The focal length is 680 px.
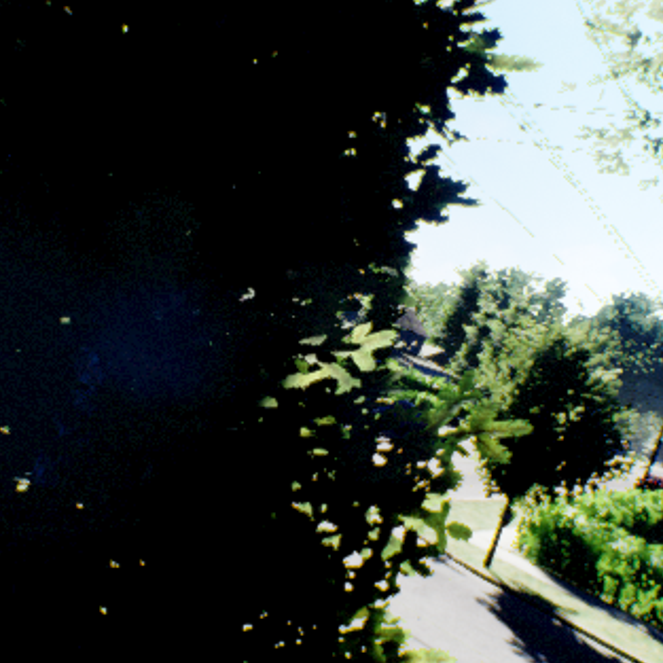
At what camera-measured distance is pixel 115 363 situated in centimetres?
484

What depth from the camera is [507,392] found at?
53.4ft

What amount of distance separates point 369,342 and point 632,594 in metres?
16.2

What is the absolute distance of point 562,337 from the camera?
17.2 meters

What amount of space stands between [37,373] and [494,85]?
311 cm

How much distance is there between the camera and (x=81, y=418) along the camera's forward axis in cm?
401

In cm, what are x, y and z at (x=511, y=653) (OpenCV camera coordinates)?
(306, 562, 1237)

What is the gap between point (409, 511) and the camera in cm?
368

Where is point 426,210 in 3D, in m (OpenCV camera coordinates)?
(0.46, -0.61, 3.50)

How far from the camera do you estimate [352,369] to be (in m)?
42.3

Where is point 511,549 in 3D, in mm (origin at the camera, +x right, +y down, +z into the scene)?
(4921, 6123, 19852)

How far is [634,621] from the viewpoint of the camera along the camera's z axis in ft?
56.4

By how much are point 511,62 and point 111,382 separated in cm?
326

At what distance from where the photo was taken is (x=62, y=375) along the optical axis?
174 inches

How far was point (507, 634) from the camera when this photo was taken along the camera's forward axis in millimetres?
13256
